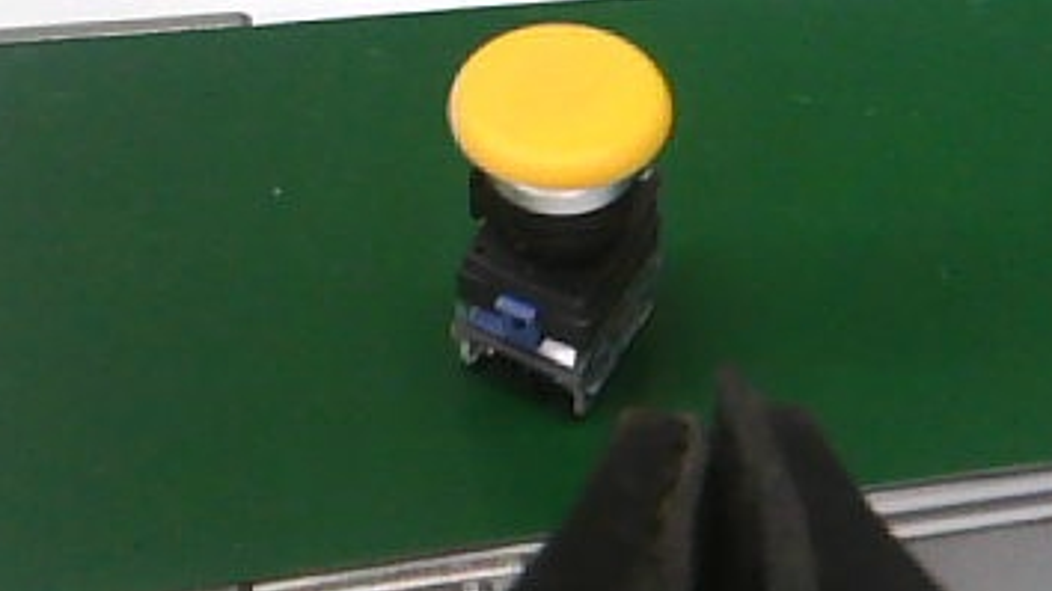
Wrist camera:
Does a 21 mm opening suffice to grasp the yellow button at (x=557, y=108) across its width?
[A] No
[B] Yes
[A]
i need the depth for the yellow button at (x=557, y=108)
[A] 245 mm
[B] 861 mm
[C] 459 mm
[A]
